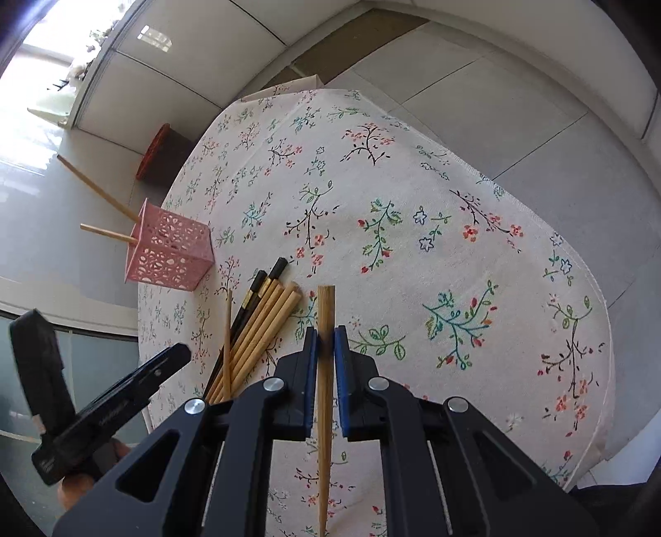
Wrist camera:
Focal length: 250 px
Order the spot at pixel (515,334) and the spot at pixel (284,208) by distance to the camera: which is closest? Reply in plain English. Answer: The spot at pixel (515,334) is nearer the lens.
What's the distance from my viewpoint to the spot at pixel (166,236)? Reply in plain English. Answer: The spot at pixel (166,236) sits about 24.7 cm away.
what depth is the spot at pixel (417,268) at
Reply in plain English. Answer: Maybe 15.4 cm.
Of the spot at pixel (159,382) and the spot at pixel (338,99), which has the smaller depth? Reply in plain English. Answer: Looks like the spot at pixel (159,382).
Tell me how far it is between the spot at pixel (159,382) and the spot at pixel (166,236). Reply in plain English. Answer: Straight line: 16.8 cm.
